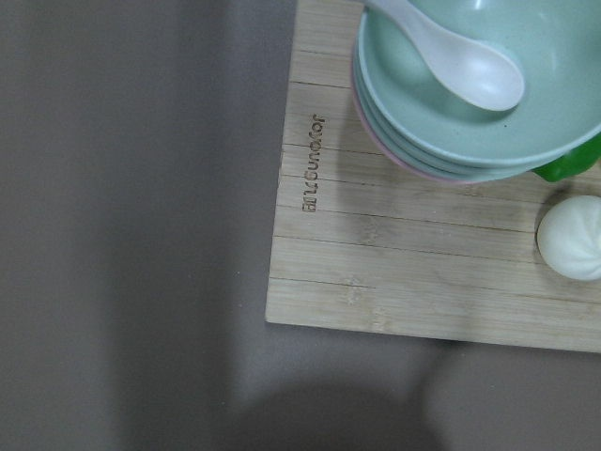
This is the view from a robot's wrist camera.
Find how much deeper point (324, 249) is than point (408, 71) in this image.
58 mm
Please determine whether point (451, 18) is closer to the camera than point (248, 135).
yep
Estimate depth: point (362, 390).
337 mm
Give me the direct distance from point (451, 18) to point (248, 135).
157 mm
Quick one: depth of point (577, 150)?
280 mm
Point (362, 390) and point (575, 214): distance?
200 mm
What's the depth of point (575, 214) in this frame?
300 mm
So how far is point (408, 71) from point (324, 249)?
135 mm
